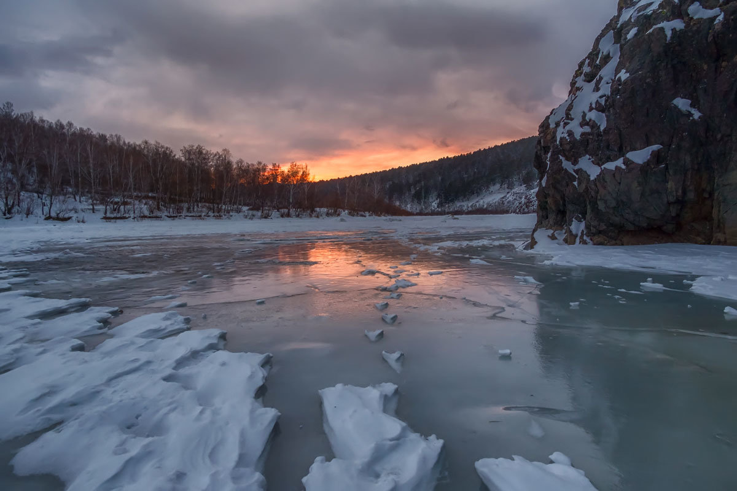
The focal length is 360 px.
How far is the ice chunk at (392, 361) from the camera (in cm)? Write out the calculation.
Edge pixels: (381, 355), (404, 355)
Actual size ≈ 18.8 cm
Apparent size = 404 - 381 = 23 px
Depth = focal length · actual size / apparent size = 360 · 18.8 / 23 = 294.3 cm
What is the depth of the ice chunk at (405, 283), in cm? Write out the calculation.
Edge pixels: (395, 283), (416, 283)
Actual size ≈ 35.0 cm
Apparent size = 416 - 395 = 21 px
Depth = focal length · actual size / apparent size = 360 · 35.0 / 21 = 600.0 cm
